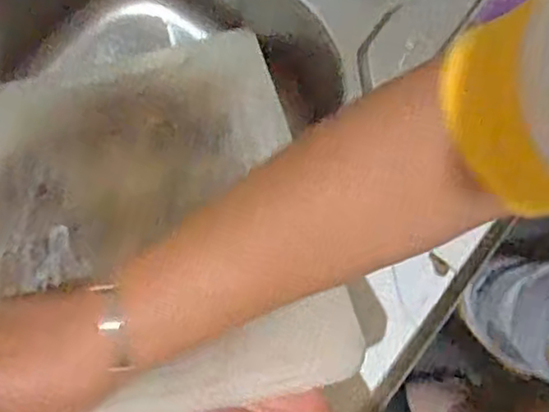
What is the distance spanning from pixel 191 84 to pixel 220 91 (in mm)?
37

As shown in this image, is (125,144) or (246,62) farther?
(246,62)

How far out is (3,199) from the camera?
1.699ft

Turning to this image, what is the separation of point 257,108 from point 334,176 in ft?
0.764

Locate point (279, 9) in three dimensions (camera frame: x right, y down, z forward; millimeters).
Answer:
(5, -171, 562)

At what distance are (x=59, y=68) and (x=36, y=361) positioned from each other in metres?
0.396

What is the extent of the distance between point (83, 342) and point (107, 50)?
423 millimetres

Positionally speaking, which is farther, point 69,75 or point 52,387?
point 69,75

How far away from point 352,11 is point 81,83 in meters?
0.275

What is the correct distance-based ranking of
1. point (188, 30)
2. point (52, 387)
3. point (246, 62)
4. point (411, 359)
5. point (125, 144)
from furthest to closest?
point (188, 30) → point (246, 62) → point (125, 144) → point (411, 359) → point (52, 387)

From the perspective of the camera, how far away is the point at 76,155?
54.4cm

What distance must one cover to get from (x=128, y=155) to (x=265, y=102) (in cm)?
12.3

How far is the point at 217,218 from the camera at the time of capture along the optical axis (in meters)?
0.346

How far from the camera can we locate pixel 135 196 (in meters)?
0.492

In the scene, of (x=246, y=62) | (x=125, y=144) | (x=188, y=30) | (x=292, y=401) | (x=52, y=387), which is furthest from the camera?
(x=188, y=30)

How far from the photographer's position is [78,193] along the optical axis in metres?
0.511

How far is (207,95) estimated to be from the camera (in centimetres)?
56.7

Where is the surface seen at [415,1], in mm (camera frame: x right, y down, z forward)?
(113, -165, 527)

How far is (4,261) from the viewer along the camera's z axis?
18.56 inches

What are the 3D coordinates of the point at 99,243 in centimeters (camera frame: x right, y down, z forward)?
(-12.8, 2.7, 46.8)

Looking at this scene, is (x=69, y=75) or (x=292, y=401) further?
(x=69, y=75)

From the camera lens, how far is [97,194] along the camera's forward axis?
506 millimetres

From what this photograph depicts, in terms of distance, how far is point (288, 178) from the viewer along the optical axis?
332mm
